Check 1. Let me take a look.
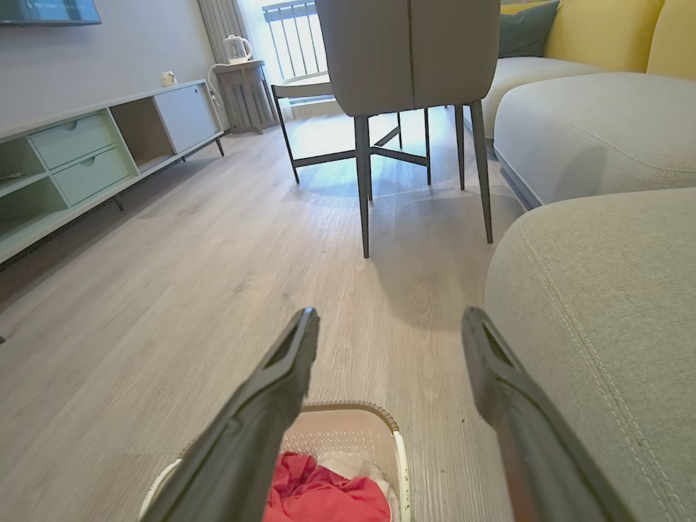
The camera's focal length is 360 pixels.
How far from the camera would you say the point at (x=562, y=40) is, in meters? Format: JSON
{"estimate_m": 1.899}
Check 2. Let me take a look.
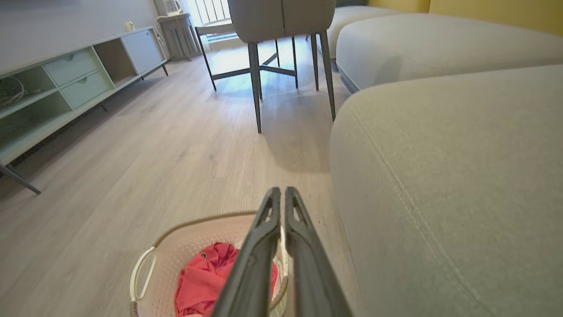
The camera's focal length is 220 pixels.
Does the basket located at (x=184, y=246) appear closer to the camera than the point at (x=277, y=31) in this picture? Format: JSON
{"estimate": true}
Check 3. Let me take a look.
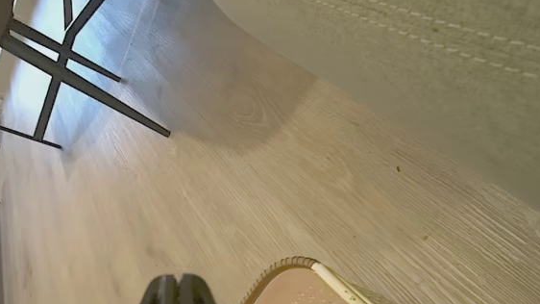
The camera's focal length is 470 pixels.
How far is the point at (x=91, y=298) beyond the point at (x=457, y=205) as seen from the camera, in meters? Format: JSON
{"estimate_m": 0.666}
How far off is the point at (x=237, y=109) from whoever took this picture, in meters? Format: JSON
{"estimate_m": 0.927}
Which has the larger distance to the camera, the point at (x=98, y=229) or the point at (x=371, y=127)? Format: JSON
{"estimate": "point at (x=98, y=229)"}
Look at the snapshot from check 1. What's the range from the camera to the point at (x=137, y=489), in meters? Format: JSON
{"estimate_m": 0.621}
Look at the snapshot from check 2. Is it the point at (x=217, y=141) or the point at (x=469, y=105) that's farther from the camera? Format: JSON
{"estimate": "point at (x=217, y=141)"}
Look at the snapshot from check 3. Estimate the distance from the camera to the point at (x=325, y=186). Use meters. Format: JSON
{"estimate_m": 0.687}
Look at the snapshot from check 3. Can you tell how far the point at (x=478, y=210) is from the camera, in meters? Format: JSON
{"estimate_m": 0.519}
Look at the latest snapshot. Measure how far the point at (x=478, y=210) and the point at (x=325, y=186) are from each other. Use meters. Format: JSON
{"estimate_m": 0.212}
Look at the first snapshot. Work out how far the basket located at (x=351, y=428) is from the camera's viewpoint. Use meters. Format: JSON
{"estimate_m": 0.484}
